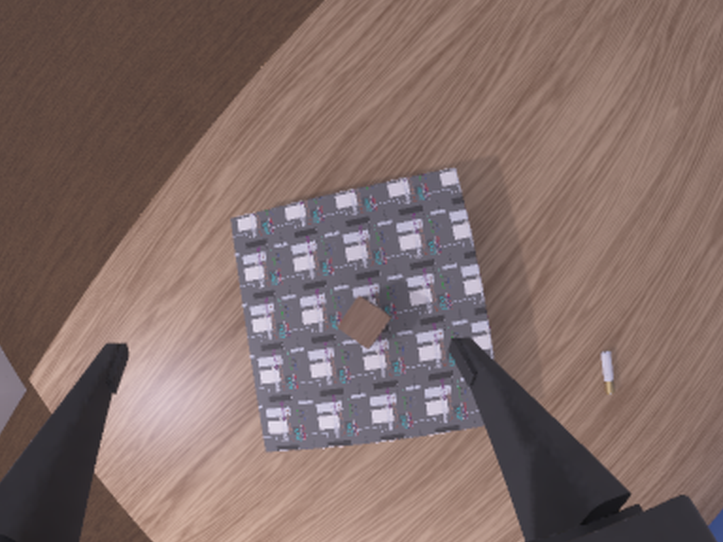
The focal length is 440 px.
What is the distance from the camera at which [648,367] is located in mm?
405

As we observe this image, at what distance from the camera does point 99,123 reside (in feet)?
4.812

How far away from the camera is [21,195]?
1498 millimetres

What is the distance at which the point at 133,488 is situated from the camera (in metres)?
0.462

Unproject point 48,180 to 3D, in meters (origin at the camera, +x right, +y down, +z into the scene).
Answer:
(-1.277, -0.385, 1.481)

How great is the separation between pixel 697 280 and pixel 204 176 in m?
0.578

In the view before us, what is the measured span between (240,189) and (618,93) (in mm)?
453

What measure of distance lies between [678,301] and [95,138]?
71.75 inches

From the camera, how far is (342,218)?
1.353 ft

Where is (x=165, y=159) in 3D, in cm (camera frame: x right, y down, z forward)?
(-67.4, -39.4, 140.8)

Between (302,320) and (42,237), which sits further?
(42,237)

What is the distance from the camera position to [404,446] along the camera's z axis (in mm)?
431

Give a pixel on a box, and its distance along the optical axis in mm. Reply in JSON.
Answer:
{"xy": [382, 263], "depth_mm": 404}

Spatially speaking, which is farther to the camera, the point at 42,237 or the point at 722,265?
the point at 42,237

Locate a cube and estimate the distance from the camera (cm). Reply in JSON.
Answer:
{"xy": [365, 321], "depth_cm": 36.9}

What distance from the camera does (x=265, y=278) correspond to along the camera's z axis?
417 millimetres

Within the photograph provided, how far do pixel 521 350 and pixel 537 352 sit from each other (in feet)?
0.054

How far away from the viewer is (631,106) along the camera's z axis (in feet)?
1.406

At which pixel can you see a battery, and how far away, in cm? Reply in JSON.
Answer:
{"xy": [608, 371], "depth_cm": 40.2}
